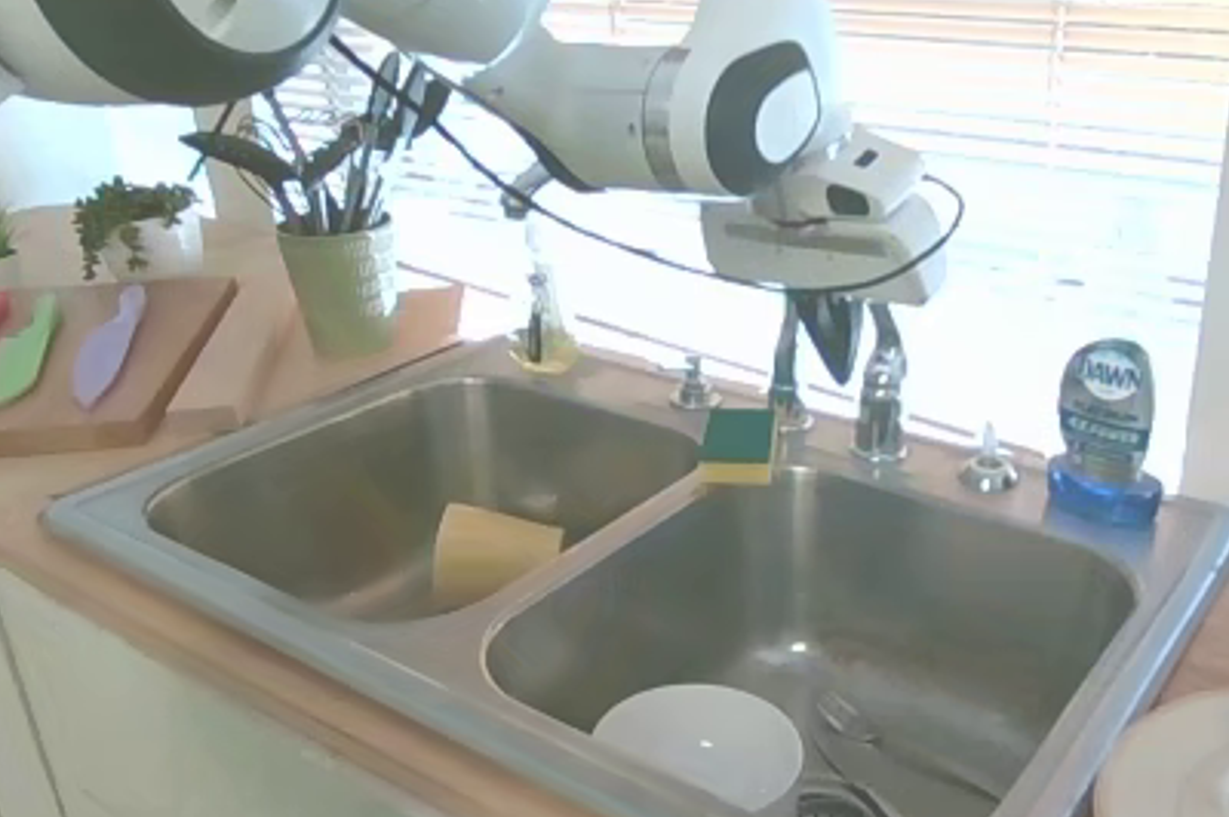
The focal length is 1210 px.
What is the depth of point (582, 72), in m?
0.756
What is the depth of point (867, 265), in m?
0.851
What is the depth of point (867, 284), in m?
0.862
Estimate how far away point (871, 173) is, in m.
0.812
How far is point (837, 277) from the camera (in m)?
0.876
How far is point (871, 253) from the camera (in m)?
0.845
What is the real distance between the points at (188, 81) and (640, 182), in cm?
39.8
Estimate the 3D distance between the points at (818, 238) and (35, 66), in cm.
54.9
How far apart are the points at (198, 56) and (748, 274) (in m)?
0.583
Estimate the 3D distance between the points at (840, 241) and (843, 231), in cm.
2.5
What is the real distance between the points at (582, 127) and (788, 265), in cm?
20.8
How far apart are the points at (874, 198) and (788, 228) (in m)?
0.082
